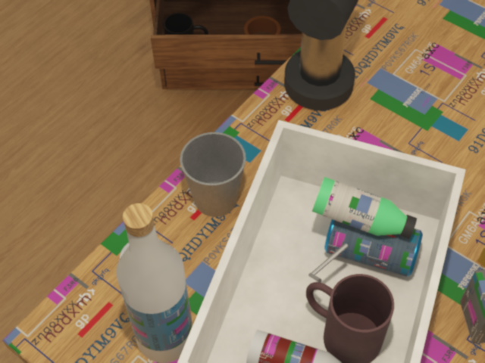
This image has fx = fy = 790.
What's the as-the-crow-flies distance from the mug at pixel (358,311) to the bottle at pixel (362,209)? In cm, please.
14.1
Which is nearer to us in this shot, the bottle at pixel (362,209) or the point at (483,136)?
bottle at pixel (362,209)
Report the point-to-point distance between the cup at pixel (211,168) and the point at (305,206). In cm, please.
14.7
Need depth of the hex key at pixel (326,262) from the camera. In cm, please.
101.3
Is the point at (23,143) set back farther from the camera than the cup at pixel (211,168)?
yes
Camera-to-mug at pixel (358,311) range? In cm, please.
105.3
